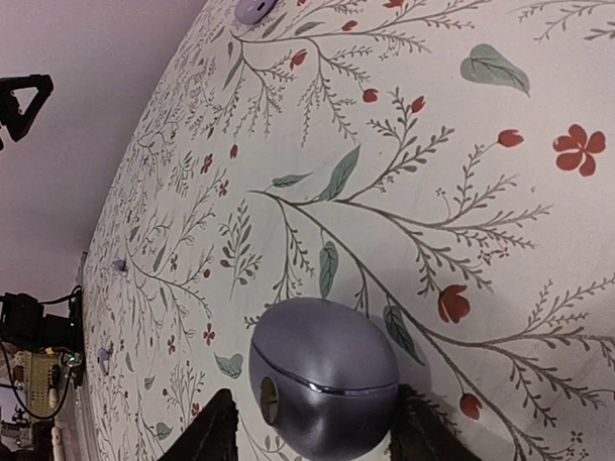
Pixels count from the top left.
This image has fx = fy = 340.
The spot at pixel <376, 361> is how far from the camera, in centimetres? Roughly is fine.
Roughly 8 cm.

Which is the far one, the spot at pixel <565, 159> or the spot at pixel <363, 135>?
The more distant is the spot at pixel <363, 135>.

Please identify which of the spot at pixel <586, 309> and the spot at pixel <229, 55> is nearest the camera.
The spot at pixel <586, 309> is closer.

